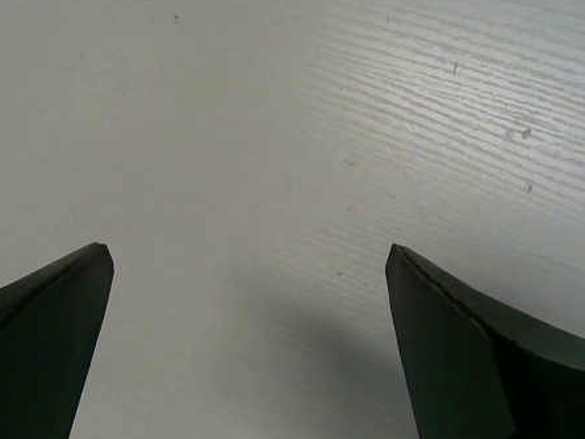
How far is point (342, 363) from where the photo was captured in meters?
0.248

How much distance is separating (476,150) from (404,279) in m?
0.109

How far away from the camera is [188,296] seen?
0.280 metres

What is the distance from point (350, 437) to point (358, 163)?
0.129 m

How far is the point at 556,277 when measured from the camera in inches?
8.35

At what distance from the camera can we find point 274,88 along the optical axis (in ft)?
0.841

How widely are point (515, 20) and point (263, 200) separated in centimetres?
13.8

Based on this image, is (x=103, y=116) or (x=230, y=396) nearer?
(x=230, y=396)

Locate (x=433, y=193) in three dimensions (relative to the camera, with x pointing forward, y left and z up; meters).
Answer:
(0.229, -0.062, 0.011)

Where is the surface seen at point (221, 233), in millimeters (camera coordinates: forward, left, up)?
(270, 38, -7)

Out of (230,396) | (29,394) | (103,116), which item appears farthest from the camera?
(103,116)

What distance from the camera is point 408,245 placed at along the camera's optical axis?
0.769 ft

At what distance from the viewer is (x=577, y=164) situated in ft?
0.681

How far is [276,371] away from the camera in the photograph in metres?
0.261

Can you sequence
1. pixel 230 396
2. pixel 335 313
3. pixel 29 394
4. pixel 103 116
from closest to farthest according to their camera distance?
pixel 29 394 → pixel 335 313 → pixel 230 396 → pixel 103 116

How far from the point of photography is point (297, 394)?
0.257 metres

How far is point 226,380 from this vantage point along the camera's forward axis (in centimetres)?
27.2

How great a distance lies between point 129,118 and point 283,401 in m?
0.176

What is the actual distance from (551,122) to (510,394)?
0.164 m

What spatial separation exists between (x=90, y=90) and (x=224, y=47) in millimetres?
94

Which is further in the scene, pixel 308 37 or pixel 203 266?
pixel 203 266

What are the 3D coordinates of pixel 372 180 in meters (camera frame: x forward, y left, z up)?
(0.239, -0.037, 0.018)

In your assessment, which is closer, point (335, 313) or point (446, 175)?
point (446, 175)
